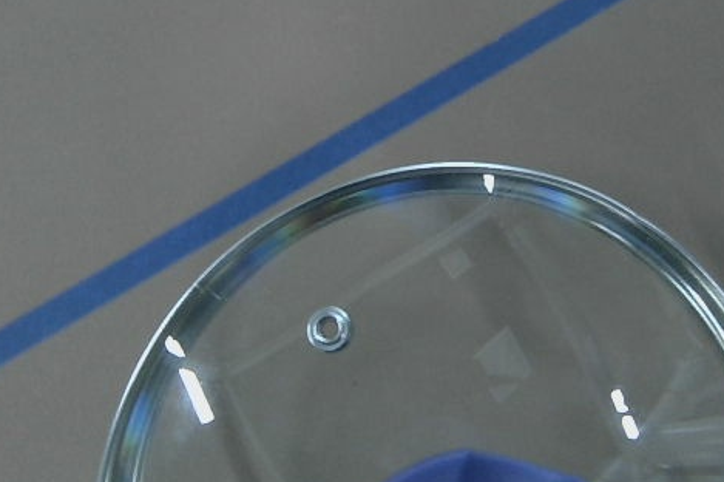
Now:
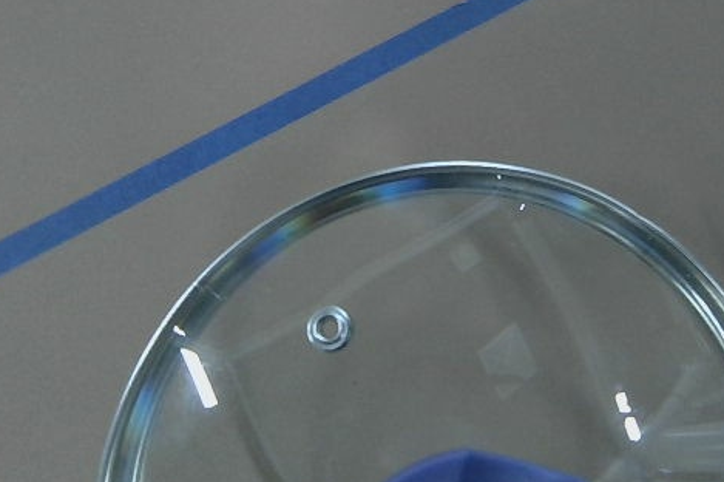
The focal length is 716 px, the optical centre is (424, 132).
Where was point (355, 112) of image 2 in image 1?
[388, 161]
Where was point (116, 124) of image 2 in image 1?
[142, 186]
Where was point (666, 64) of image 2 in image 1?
[709, 96]
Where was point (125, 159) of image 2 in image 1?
[153, 222]
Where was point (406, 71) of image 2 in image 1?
[439, 117]
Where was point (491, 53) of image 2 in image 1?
[526, 93]
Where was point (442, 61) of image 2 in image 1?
[475, 104]
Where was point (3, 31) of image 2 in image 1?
[23, 95]
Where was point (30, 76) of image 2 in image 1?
[52, 140]
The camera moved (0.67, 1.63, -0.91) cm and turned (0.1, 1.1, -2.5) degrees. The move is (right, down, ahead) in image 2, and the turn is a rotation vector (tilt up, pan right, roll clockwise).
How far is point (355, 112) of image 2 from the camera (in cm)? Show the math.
Same point in image 1: (388, 161)
Lens distortion: small
Corrected for the turn = (388, 161) rotated by (-0.1, -1.1, 2.5) degrees = (373, 160)
Parallax in y = 160 − 112 = 48 px
Pixels from centre = 160 − 132 = 28 px
Depth = (focal length × move down − pixels from centre × move ahead) / parallax = (716 × 1.63 − 28 × (-0.91)) / 48 = (1167.08 − (-25.48)) / 48 = 1192.56 / 48 = 24.8 cm
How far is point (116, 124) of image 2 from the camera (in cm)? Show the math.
Same point in image 1: (142, 186)
Lens distortion: small
Corrected for the turn = (142, 186) rotated by (-0.1, -1.1, 2.5) degrees = (124, 175)
Parallax in y = 175 − 124 = 51 px
Pixels from centre = 175 − 132 = 43 px
Depth = (focal length × move down − pixels from centre × move ahead) / parallax = (716 × 1.63 − 43 × (-0.91)) / 51 = (1167.08 − (-39.13)) / 51 = 1206.21 / 51 = 23.7 cm
